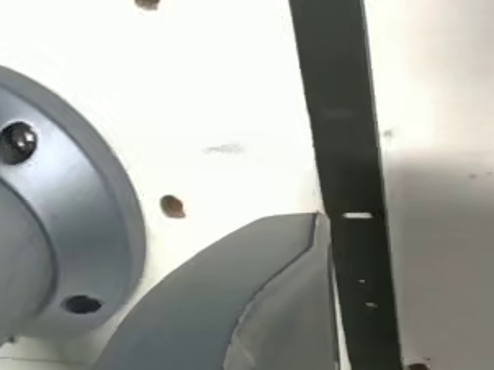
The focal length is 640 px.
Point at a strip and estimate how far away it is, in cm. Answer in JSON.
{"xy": [347, 156], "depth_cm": 19.0}
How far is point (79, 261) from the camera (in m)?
0.213
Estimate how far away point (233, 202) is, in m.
0.208
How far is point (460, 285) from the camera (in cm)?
20.6
